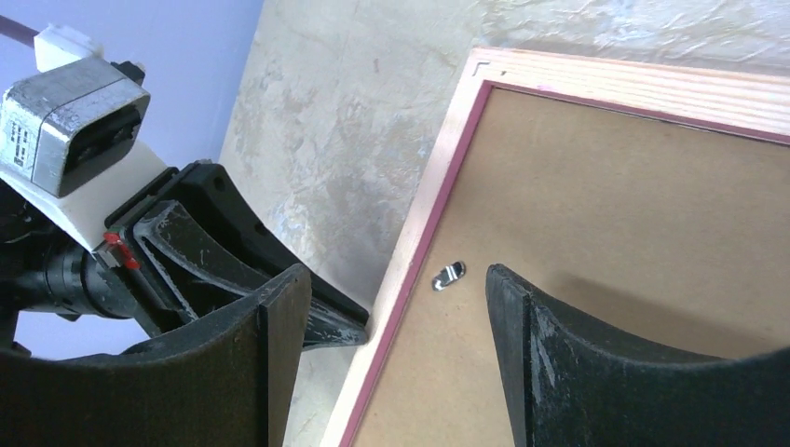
1. Pick whichever of the wood strip at (733, 102) and the small metal clip at (454, 272) is closer to the fingertips.
the small metal clip
2. State the lateral offset of the board at (437, 404) with respect to the gripper tips.
right 19 mm
